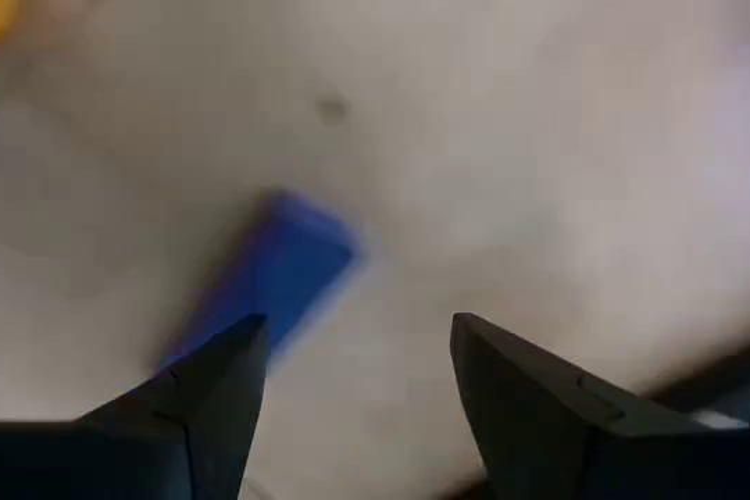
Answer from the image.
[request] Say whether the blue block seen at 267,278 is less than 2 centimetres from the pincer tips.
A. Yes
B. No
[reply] B. No
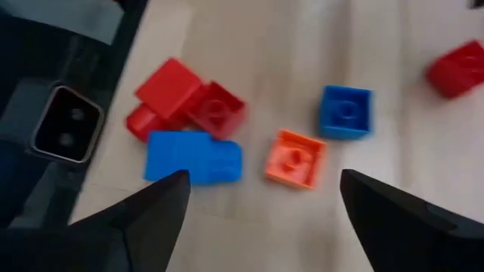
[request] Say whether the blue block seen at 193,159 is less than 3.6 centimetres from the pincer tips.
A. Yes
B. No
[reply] B. No
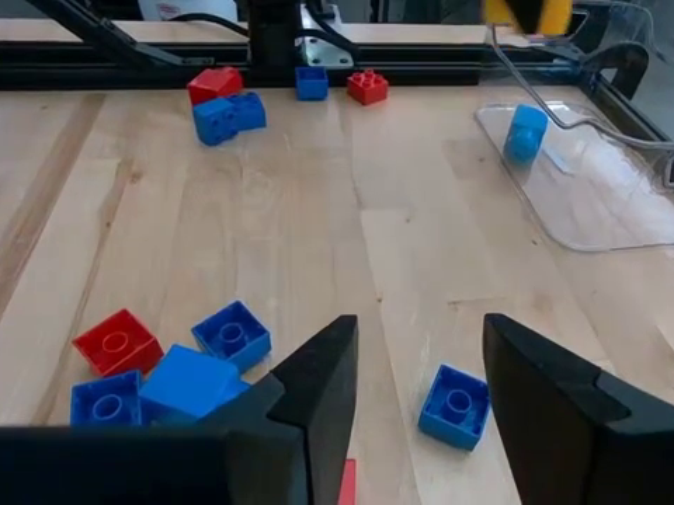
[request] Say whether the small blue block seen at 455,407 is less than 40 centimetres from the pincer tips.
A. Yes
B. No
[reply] A. Yes
